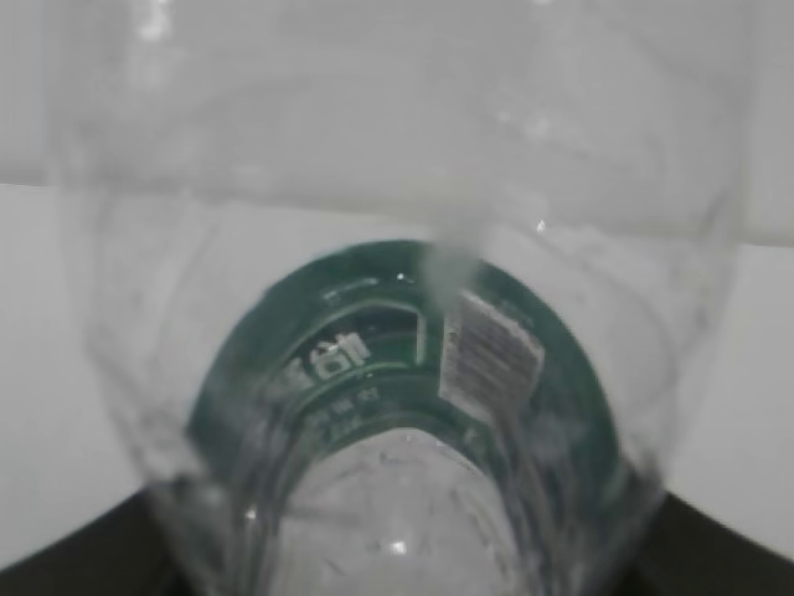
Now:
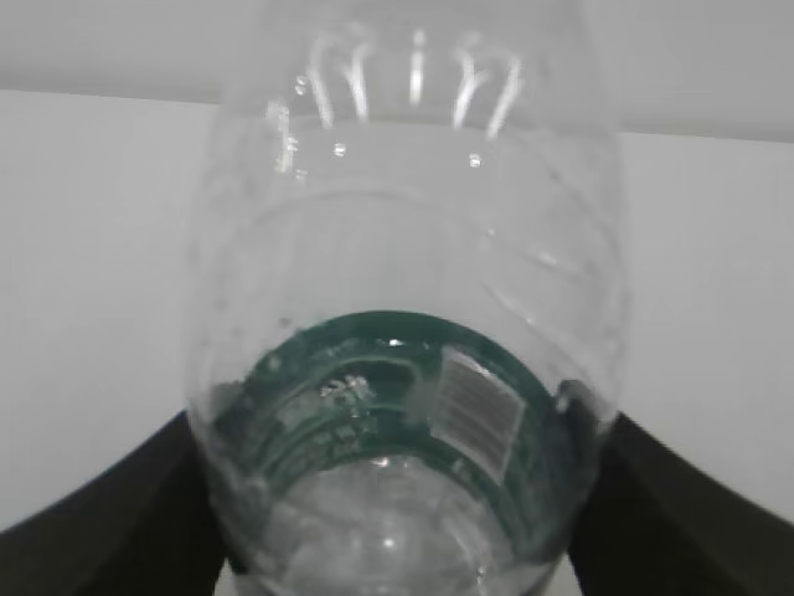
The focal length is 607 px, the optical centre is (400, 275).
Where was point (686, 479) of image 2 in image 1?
on the gripper
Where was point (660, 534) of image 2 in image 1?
on the gripper
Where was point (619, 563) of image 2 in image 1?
on the gripper
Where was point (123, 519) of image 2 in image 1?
on the gripper
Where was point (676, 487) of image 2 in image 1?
on the gripper
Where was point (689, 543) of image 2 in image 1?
on the gripper
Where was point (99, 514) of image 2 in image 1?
on the gripper
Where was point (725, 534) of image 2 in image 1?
on the gripper
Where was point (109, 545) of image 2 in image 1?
on the gripper
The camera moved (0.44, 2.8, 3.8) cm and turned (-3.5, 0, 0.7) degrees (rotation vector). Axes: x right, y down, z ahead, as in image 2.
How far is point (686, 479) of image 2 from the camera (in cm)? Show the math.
Same point in image 1: it moves with the camera, so can't triangulate
Depth ≈ 8.4 cm
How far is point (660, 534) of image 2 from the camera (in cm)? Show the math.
Same point in image 1: it moves with the camera, so can't triangulate
Depth ≈ 7.9 cm
